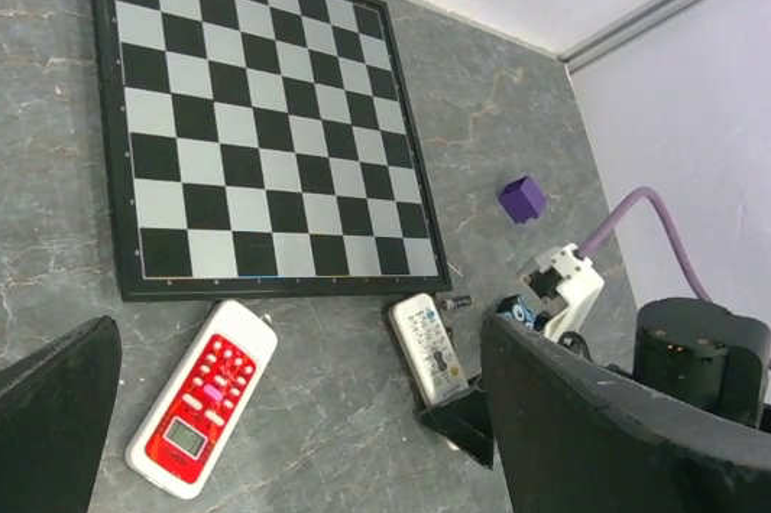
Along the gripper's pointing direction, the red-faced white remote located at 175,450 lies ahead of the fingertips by 0.074 m.
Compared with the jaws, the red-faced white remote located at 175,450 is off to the left.
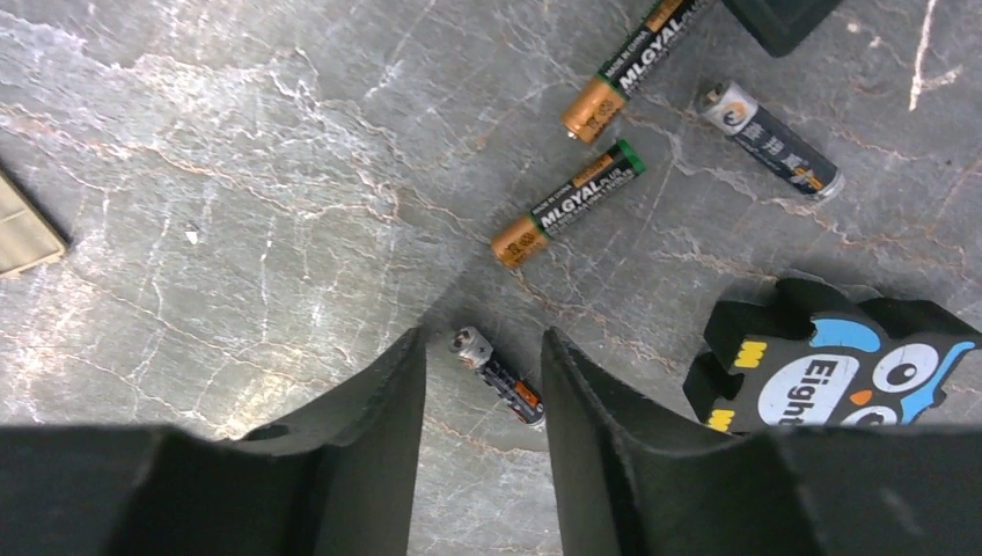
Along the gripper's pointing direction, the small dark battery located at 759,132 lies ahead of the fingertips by 0.017 m.
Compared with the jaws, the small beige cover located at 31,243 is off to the left.
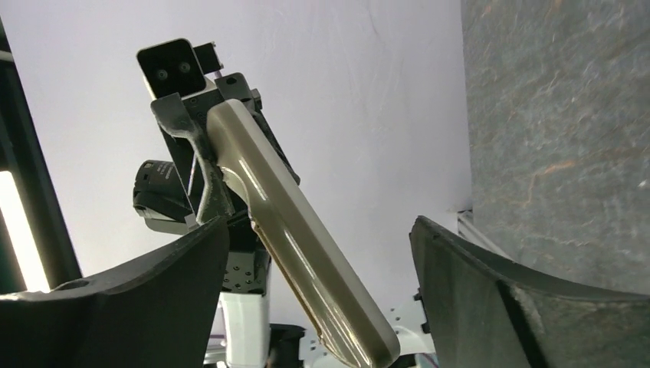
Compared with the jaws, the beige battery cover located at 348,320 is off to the right.
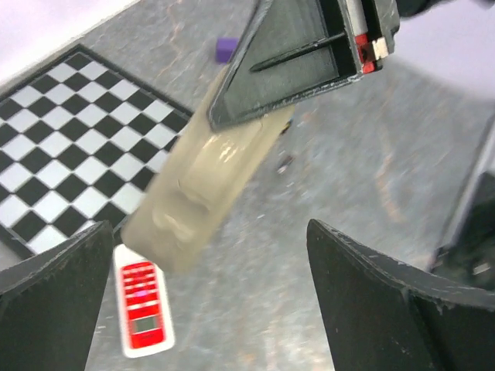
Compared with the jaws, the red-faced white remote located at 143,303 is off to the left.
